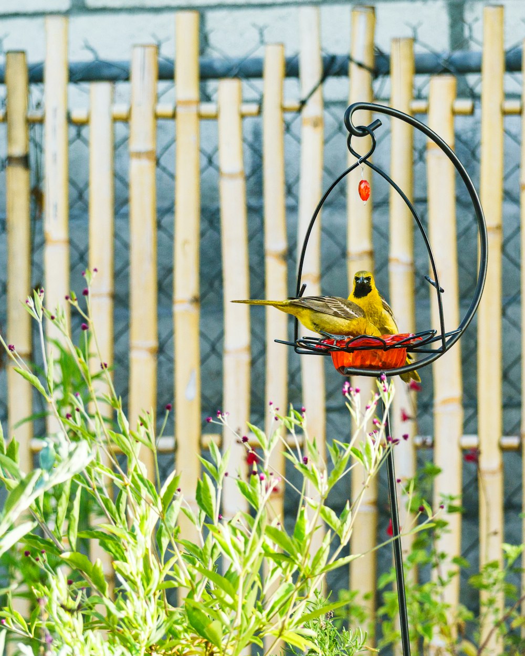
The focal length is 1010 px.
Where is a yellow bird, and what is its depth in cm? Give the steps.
Location: (325, 314)
Endpoints: (231, 301), (380, 332)
Size in the image = √((380 − 231)² + (332 − 301)²) = 152 px
Physical size ≈ 18.5 cm
Depth = focal length × physical size / size in the image = 1010 × 18.5 / 152 = 122.9 cm
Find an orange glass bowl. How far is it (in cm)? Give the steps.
Location: (370, 353)
Endpoints: (331, 355), (420, 338)
Size in the image = √((420 − 331)² + (355 − 338)²) = 91 px
Physical size ≈ 10.1 cm
Depth = focal length × physical size / size in the image = 1010 × 10.1 / 91 = 112.1 cm
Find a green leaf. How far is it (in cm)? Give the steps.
Location: (74, 519)
Endpoints: (71, 548), (79, 485)
Size in the image = √((79 − 71)² + (548 − 485)²) = 64 px
Physical size ≈ 6.1 cm
Depth = focal length × physical size / size in the image = 1010 × 6.1 / 64 = 96.3 cm
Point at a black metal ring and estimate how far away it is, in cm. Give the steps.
Location: (481, 230)
Endpoints: (396, 110), (406, 372)
Size in the image = √((406 − 396)² + (372 − 110)²) = 262 px
Physical size ≈ 28.8 cm
Depth = focal length × physical size / size in the image = 1010 × 28.8 / 262 = 111.0 cm
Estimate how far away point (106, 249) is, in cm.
191.9
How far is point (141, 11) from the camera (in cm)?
226.8
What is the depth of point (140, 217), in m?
1.909
